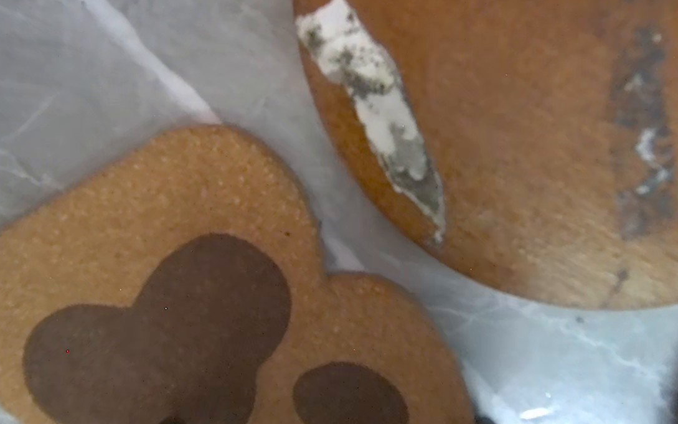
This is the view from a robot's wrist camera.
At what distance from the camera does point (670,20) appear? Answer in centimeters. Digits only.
6.8
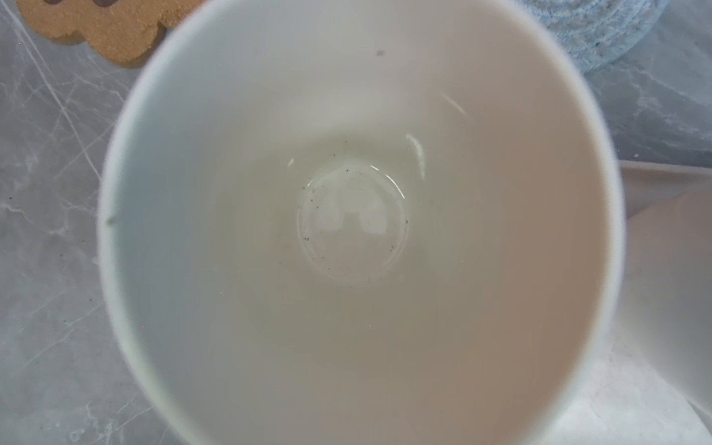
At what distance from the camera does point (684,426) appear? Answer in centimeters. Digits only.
15.3
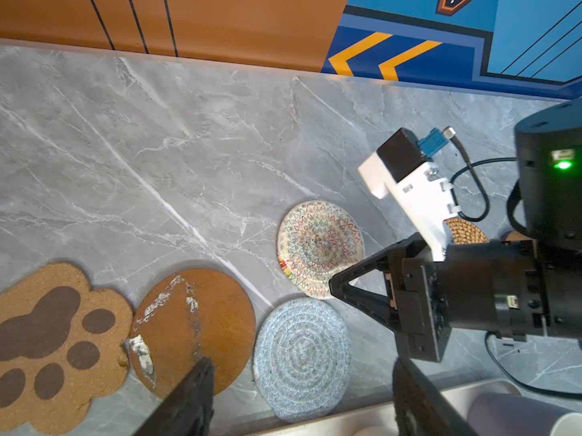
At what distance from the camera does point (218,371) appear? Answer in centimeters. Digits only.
24.8
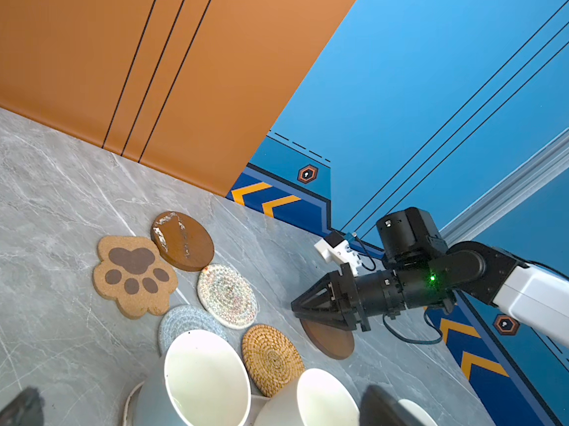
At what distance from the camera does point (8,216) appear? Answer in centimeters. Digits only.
34.0
